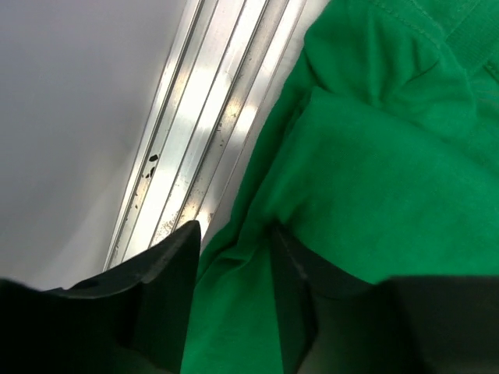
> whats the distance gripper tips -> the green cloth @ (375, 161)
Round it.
Right now, the green cloth @ (375, 161) is 7 cm from the gripper tips.
